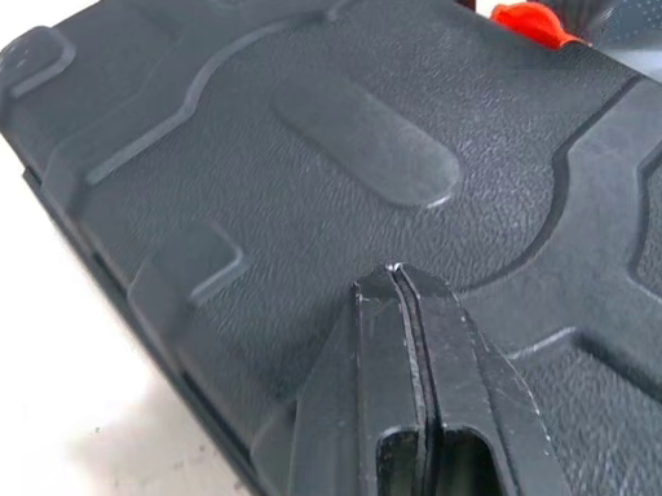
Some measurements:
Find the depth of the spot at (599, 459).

Looking through the camera, the spot at (599, 459) is about 0.081 m away.

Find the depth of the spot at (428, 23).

Looking through the camera, the spot at (428, 23) is about 0.142 m away.

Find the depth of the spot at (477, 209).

Looking through the camera, the spot at (477, 209) is about 0.110 m away.

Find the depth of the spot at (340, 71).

Looking through the camera, the spot at (340, 71) is about 0.136 m away.

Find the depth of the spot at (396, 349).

Looking through the camera, the spot at (396, 349) is about 0.069 m away.

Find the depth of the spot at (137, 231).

Looking through the camera, the spot at (137, 231) is about 0.120 m away.

